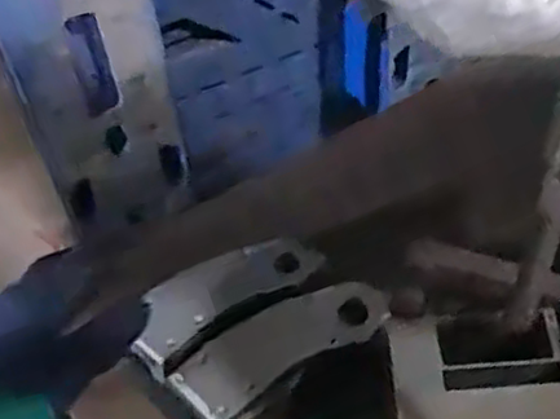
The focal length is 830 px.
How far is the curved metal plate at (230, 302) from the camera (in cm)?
71.7
